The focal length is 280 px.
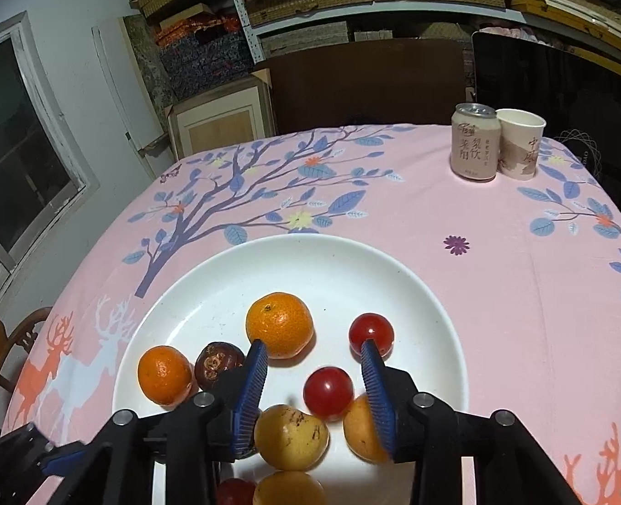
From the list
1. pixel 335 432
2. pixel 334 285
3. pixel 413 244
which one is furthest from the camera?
pixel 413 244

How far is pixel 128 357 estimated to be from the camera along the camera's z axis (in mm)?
192

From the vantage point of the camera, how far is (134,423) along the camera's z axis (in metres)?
0.059

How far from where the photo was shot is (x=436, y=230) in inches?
10.40

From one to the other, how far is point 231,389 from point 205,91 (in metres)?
1.523

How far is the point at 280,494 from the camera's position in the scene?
0.100 meters

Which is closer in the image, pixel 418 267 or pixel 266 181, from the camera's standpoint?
pixel 418 267

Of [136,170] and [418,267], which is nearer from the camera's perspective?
[418,267]

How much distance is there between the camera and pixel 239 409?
0.241 feet

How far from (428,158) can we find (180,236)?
1.197 ft

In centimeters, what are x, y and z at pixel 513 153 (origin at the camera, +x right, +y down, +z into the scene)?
(25.8, -13.3, 27.7)

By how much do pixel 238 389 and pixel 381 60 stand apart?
1.219 meters

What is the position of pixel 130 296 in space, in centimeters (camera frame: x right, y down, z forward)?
(-23.0, 5.1, 30.2)

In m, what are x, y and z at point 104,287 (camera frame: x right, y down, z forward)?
(-0.300, 0.044, 0.326)

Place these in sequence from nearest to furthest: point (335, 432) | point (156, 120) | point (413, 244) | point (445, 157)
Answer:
point (335, 432) < point (413, 244) < point (445, 157) < point (156, 120)

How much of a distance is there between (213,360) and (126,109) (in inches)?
61.26

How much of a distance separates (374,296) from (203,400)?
0.157m

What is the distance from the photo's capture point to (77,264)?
39.48 inches

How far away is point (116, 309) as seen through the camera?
291mm

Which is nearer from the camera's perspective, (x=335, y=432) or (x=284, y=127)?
(x=335, y=432)

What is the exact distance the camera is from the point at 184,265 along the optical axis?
0.314 meters

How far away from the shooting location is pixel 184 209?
42.0 centimetres

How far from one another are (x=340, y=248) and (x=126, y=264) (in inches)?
12.76
